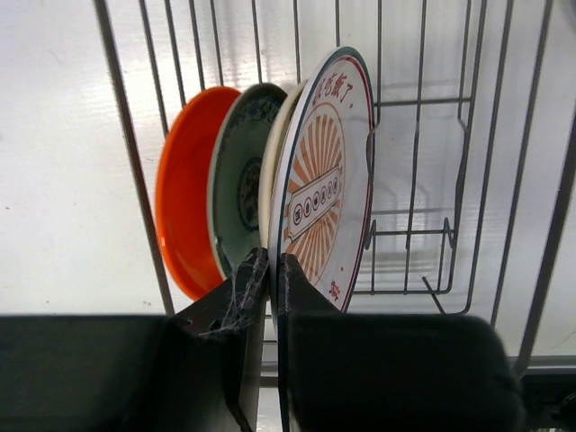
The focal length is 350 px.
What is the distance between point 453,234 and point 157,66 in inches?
11.85

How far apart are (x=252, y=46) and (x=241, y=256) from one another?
177 mm

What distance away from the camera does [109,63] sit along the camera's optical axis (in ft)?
0.973

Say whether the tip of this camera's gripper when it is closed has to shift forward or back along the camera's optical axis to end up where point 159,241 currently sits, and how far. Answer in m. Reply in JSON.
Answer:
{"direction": "forward", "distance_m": 0.047}

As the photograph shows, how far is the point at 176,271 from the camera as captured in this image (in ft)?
0.667

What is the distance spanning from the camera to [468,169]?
1.001ft

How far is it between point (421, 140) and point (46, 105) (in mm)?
333

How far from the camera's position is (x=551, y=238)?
32.3 cm

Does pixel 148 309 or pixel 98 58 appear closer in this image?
pixel 98 58

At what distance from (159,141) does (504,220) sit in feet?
1.055

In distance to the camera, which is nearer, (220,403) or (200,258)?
(220,403)

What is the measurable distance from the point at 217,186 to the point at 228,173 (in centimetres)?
1.2

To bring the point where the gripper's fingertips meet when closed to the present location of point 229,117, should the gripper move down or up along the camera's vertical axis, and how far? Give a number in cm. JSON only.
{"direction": "up", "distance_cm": 7.2}

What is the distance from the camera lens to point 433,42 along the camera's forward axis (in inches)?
10.67

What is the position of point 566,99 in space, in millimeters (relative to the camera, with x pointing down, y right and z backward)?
(-96, 222, -279)

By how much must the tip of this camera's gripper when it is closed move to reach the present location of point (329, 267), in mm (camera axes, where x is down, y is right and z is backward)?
(13, 32, -69)

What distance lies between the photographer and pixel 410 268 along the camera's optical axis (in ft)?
1.131

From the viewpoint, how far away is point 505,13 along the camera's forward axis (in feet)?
0.854

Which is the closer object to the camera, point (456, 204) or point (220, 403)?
point (220, 403)

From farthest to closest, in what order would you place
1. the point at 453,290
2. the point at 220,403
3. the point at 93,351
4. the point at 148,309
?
1. the point at 148,309
2. the point at 453,290
3. the point at 220,403
4. the point at 93,351

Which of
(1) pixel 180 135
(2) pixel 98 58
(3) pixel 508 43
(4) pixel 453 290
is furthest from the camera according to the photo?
(4) pixel 453 290

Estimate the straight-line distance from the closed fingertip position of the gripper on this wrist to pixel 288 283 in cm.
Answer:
4.6

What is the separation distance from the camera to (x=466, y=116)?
0.289 metres

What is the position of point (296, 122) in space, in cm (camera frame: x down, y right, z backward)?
(-3.9, 0.3, -14.1)

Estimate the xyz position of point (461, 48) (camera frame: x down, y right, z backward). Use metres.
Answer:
(-0.133, 0.134, -0.271)

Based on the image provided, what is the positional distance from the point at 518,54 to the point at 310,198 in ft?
0.726

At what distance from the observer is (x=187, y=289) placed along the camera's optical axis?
21.1cm
